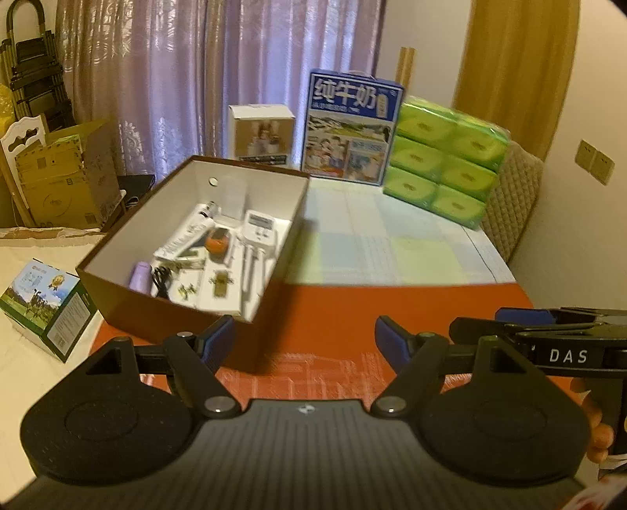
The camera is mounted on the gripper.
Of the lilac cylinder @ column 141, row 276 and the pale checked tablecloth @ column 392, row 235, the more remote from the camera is the pale checked tablecloth.
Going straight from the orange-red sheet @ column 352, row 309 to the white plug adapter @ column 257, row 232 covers twenty-one centimetres.
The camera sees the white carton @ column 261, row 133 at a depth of fifty-nine centimetres.
